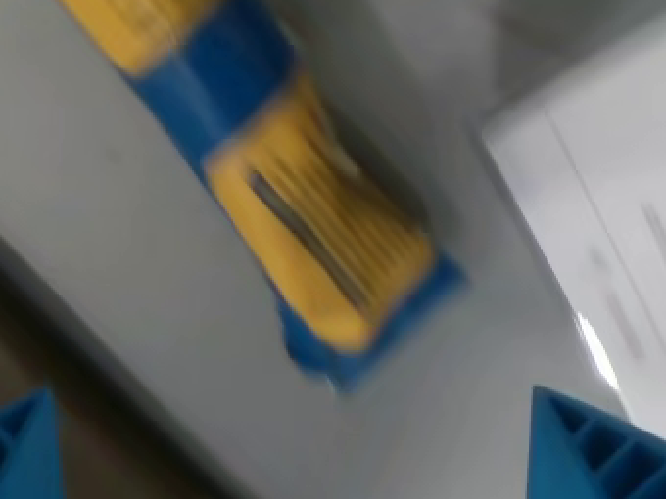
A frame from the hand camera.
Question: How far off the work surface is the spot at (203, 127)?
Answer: 3.1 cm

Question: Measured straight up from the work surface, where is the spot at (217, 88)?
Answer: 3.2 cm

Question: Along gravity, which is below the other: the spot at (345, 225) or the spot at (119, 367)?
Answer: the spot at (119, 367)

